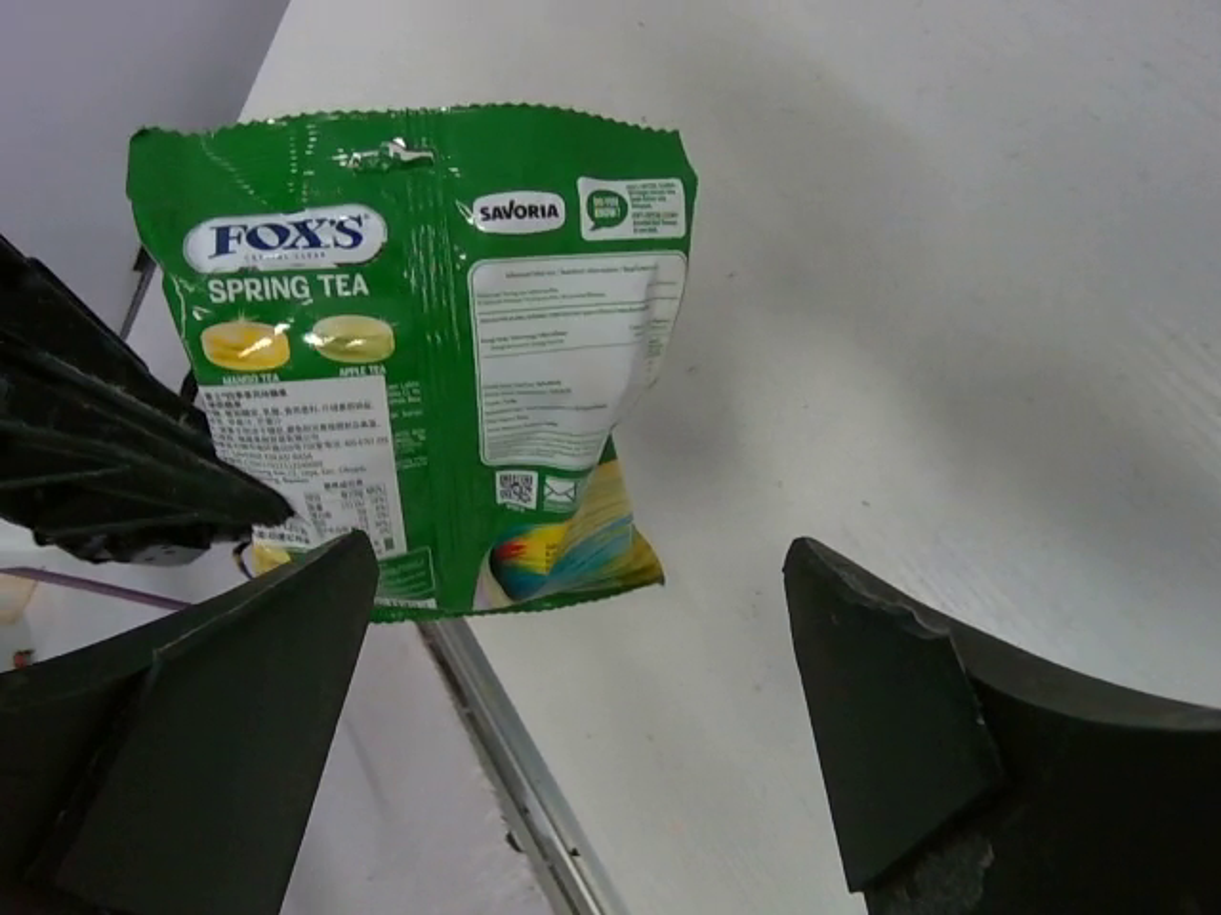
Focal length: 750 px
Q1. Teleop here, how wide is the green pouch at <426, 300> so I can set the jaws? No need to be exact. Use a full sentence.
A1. For the green pouch at <426, 300>, the width is 12cm.

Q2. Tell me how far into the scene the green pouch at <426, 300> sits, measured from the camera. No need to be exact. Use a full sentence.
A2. The distance from the camera to the green pouch at <426, 300> is 18cm.

